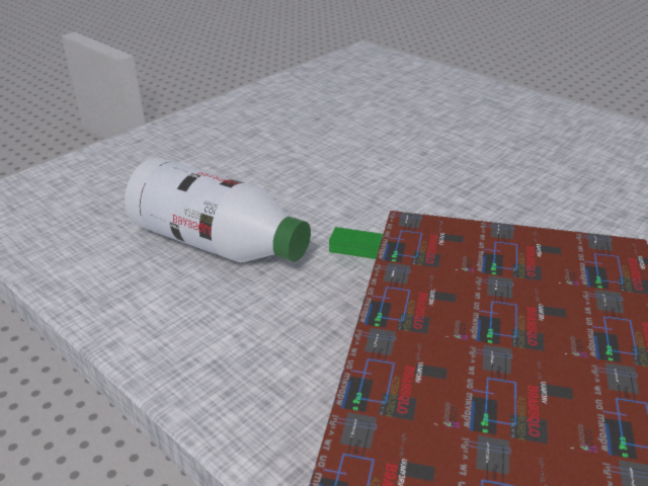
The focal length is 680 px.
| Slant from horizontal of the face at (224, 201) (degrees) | 29 |
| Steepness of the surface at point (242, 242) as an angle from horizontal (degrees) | 86 |
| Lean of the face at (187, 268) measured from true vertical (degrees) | 90 |
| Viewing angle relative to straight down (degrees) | 55 |
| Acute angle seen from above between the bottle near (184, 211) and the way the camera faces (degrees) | 59 |
